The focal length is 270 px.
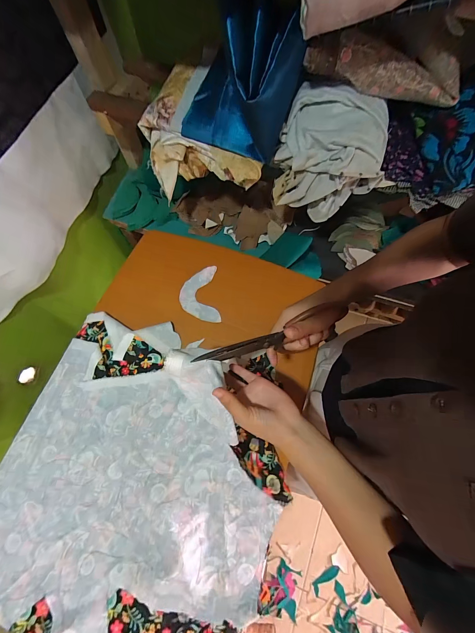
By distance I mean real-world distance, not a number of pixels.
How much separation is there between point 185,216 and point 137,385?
1.604 feet

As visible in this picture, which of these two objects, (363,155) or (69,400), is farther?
(69,400)

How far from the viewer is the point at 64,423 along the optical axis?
513mm

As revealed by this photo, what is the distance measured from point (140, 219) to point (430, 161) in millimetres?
700

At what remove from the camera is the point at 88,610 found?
1.362ft

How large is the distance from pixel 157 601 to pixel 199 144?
77.2 cm

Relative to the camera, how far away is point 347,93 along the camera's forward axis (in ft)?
1.46

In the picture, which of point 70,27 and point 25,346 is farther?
point 25,346

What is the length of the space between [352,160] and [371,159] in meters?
0.04

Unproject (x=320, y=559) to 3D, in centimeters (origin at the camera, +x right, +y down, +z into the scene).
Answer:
(30.2, 88.1, 98.3)

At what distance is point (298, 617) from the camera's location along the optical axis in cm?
94.1

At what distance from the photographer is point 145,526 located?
1.482 ft

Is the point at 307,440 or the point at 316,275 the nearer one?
the point at 307,440

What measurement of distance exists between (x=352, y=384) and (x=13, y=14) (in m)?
0.85

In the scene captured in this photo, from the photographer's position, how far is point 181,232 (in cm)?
78.1

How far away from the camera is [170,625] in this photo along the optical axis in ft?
1.33

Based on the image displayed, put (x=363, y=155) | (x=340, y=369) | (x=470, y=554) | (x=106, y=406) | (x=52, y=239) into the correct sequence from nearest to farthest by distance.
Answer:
(x=470, y=554), (x=340, y=369), (x=363, y=155), (x=106, y=406), (x=52, y=239)

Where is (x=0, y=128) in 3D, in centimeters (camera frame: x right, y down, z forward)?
(-46.4, -36.8, 53.2)

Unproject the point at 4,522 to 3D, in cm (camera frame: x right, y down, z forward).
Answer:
(-39.6, 35.0, 46.1)

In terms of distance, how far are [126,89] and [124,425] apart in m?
0.81

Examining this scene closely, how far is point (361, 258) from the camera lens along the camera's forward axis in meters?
0.70

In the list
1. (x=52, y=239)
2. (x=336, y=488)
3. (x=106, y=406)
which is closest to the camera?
(x=336, y=488)

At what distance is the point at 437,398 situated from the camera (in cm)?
20.0
